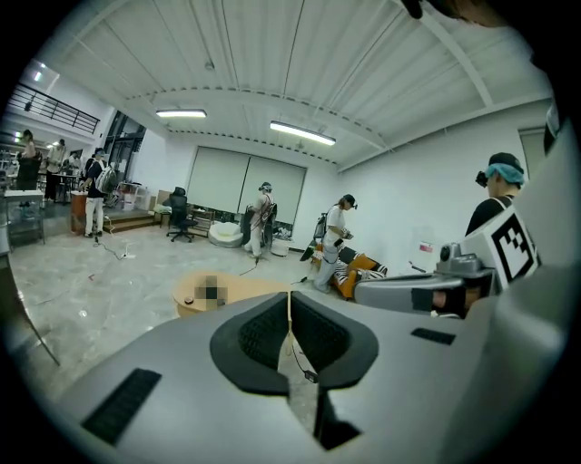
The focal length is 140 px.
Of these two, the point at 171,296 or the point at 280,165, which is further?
the point at 280,165

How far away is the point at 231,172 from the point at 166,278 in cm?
330.7

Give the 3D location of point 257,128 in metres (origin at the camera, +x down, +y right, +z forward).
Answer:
(-2.334, -0.714, 2.730)

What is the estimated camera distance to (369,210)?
8.347 ft

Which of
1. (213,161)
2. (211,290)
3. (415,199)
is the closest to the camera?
(211,290)

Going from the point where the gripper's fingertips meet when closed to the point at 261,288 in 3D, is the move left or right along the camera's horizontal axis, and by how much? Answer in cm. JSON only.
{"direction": "left", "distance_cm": 22.5}

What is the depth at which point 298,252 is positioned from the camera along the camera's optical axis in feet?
13.147

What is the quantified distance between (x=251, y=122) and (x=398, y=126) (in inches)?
110.96

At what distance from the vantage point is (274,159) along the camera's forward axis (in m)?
3.690

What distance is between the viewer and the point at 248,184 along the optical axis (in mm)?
3843

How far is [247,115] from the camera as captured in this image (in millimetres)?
2238

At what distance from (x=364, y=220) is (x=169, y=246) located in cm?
394.6

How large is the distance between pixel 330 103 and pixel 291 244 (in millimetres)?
3091

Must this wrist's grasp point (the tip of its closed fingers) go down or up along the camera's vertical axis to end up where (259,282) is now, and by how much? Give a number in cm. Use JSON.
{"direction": "down", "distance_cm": 42.5}

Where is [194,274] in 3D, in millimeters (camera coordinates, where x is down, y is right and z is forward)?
(372, -763, 969)

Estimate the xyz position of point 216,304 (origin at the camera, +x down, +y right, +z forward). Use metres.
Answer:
(0.475, -0.450, 0.744)

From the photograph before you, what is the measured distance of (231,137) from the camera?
3.325 m

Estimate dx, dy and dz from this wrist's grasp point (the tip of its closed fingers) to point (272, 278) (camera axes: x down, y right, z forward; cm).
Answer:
(76.5, -26.1, 205.3)

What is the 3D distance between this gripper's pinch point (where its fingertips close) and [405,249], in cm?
230.2

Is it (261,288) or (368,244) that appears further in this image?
(368,244)

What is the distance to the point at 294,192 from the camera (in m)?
4.061

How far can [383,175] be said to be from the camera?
7.365 ft

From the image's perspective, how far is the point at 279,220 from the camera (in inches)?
161.98

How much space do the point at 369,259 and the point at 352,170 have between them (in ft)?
7.969

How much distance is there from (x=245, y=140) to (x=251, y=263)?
10.977 ft

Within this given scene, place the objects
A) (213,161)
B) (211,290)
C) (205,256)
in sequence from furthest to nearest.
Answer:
(213,161) → (205,256) → (211,290)
